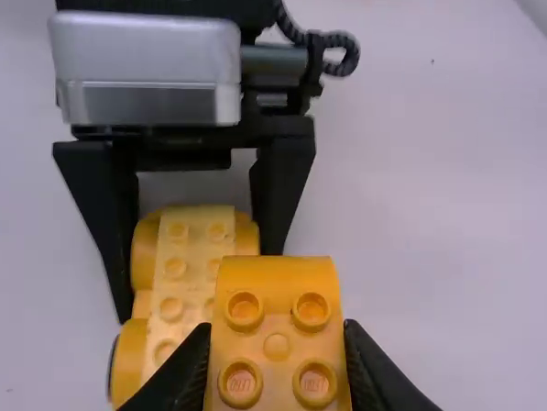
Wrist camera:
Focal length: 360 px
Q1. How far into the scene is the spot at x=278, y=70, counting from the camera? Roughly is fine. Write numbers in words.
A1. One hundred millimetres

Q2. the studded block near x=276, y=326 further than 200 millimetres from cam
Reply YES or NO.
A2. NO

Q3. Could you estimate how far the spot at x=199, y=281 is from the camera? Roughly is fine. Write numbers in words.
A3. One hundred forty-one millimetres

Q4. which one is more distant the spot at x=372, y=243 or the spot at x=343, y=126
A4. The spot at x=343, y=126

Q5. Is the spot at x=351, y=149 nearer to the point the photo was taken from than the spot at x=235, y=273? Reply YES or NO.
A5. NO

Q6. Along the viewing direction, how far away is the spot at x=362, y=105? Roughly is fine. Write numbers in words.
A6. Two hundred eighty-five millimetres

